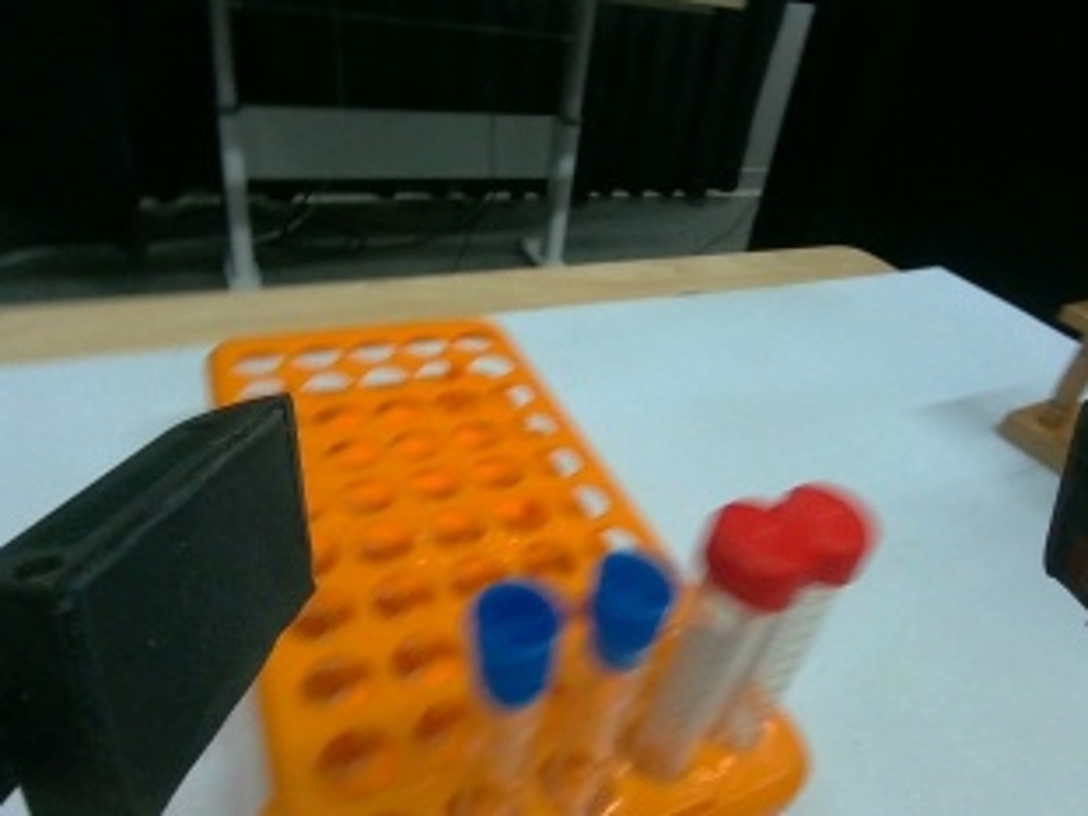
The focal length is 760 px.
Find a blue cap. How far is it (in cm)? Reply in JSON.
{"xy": [634, 586], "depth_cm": 14.0}
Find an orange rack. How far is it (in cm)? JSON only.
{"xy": [463, 495], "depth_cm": 25.5}
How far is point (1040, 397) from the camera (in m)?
0.495
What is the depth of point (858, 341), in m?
0.521
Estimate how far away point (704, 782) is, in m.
0.184
